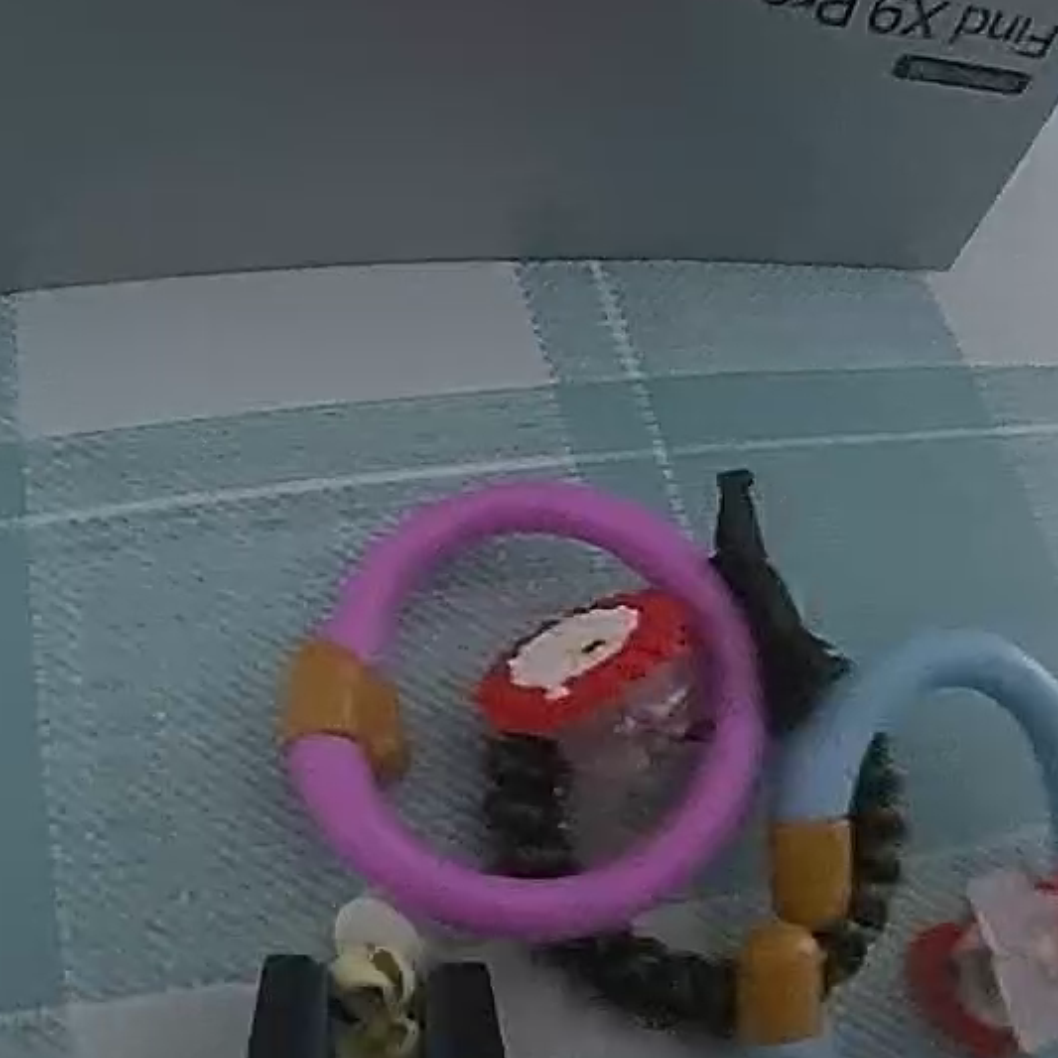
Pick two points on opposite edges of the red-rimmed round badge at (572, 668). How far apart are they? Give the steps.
True span ≈ 2.4 cm
Edge pixels: (480, 715), (684, 613)
Span in the image = √((684 − 480)² + (715 − 613)²) = 228 px
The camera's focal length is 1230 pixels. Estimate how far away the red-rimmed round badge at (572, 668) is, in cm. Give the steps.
Distance from the camera = focal length × true span / span in the image = 1230 × 2.4 / 228 = 12.9 cm
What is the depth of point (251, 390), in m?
0.16
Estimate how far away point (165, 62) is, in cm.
12.6
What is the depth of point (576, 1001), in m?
0.13
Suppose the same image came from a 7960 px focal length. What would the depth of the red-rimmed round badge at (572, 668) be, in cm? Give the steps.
Distance from the camera = focal length × true span / span in the image = 7960 × 2.4 / 228 = 83.8 cm
